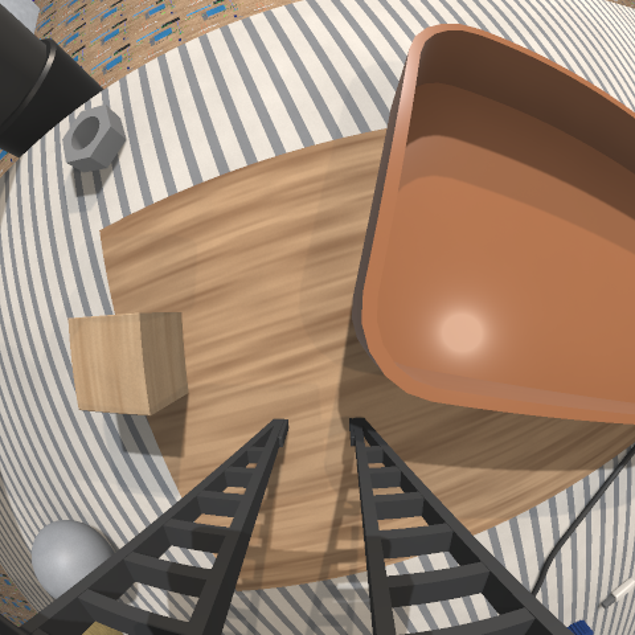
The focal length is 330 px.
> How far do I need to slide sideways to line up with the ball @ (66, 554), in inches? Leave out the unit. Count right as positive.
-5
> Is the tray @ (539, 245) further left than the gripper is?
nope
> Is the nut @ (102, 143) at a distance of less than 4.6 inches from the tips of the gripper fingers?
nope
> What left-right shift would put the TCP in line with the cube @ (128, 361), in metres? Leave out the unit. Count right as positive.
-0.07
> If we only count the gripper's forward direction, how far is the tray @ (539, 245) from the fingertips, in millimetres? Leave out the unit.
8
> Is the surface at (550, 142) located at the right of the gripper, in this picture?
yep
